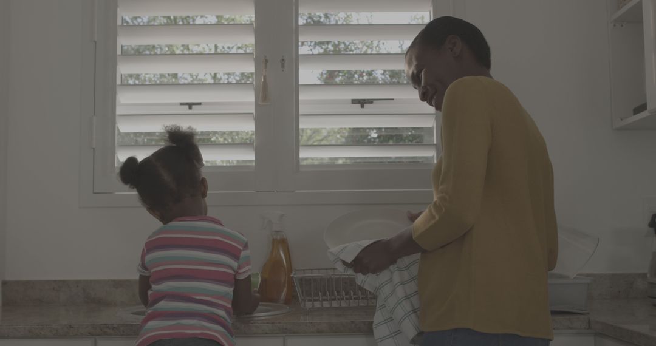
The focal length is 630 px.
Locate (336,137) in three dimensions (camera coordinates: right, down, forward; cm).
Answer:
(3, -12, 215)

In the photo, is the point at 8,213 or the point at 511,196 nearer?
the point at 511,196

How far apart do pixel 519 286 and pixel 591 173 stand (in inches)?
44.5

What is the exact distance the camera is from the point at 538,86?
214 cm

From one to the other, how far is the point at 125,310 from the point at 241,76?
868 mm

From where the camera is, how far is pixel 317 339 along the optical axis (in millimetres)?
1580

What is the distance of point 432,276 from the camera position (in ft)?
4.03

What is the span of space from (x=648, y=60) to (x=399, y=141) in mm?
792

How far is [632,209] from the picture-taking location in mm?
2102

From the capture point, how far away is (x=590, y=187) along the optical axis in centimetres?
211

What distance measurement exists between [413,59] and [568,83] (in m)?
1.00

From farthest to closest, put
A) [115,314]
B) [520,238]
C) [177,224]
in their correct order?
[115,314], [177,224], [520,238]

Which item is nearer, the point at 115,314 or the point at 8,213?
the point at 115,314

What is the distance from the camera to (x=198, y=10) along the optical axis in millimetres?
2158

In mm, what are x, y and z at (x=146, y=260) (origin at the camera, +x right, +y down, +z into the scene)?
(-412, 199, 1426)

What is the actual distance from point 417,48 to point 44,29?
1433 mm

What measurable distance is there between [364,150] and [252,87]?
1.42 ft

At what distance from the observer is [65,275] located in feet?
6.81

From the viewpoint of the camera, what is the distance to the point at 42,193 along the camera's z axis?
211 cm

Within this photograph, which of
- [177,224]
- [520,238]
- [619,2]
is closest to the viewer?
[520,238]

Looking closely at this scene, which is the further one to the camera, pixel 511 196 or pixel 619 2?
pixel 619 2

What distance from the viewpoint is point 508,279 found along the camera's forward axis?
44.6 inches

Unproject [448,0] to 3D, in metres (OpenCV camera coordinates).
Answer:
(0.41, -0.59, 2.16)
